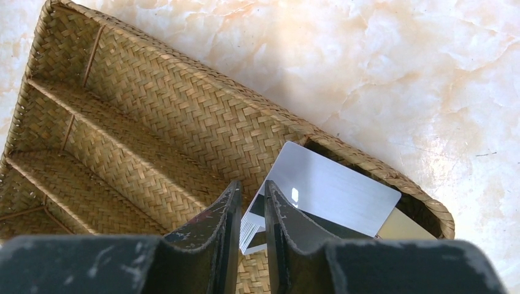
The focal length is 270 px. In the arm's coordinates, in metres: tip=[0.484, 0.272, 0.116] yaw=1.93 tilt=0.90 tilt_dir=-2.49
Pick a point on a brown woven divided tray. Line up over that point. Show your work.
Brown woven divided tray: at (138, 131)
Spot straight below the gripper: (288, 170)
Offset right in the image ~ -0.142 m
Offset up in the image ~ 0.034 m
Image right, in the arm's axes = (cos(yaw), sin(yaw)) = (cos(1.93), sin(1.93)) = (-0.352, 0.936)
Image up, in the arm's axes = (-sin(yaw), cos(yaw)) = (-0.936, -0.352)
Move = offset right * image right + offset up * image up = -0.142 * (-0.352, 0.936) + 0.034 * (-0.936, -0.352) = (0.018, -0.145) m
New position = tip + move = (0.484, 0.272) + (0.018, -0.145) = (0.502, 0.127) m
Length of the move = sqrt(0.018**2 + (-0.145)**2) = 0.146 m
Already lined up (within 0.02 m)? 0.146 >= 0.02, so no
